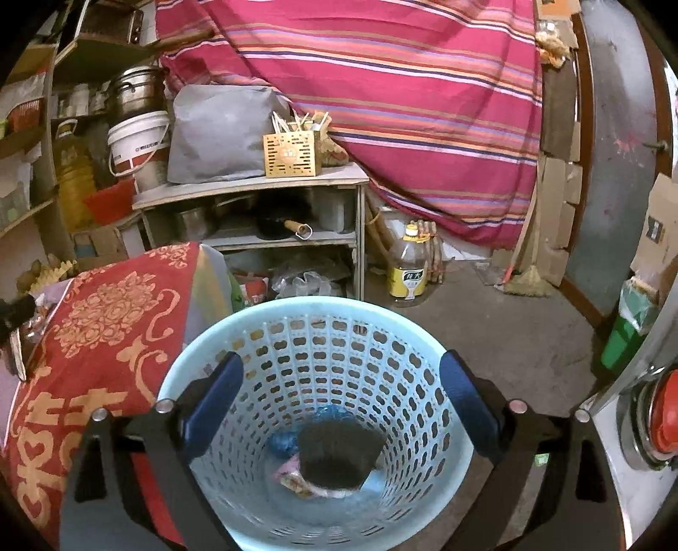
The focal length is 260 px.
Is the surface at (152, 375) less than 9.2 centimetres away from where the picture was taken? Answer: Nope.
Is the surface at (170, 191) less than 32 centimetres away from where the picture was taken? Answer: Nope.
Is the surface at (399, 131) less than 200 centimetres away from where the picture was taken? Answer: Yep.
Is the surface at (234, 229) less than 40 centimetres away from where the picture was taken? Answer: Nope.
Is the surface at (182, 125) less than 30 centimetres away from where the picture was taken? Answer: Nope.
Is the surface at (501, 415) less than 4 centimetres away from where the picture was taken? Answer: Nope.
